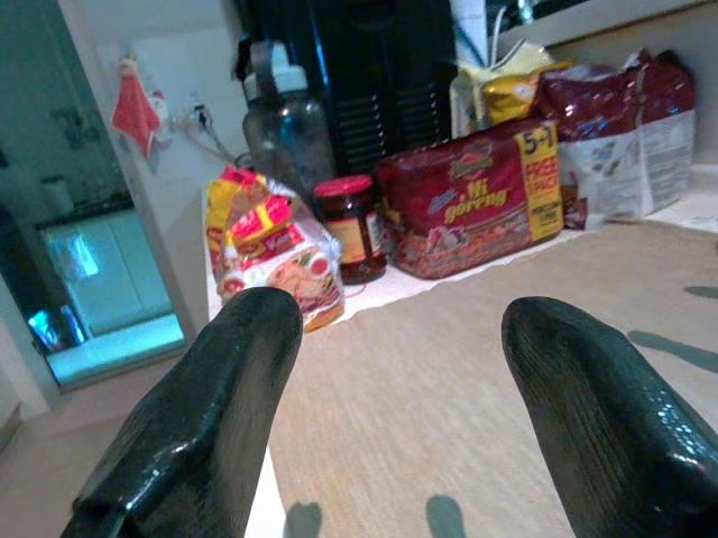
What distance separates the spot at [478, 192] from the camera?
About 43.2 cm.
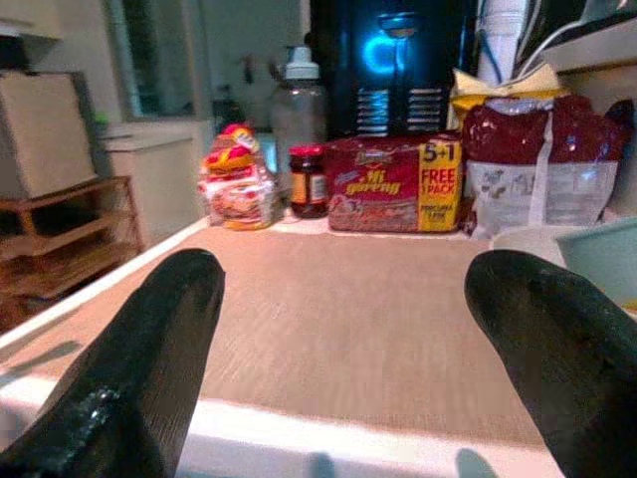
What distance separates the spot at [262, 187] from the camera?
About 55.1 cm.
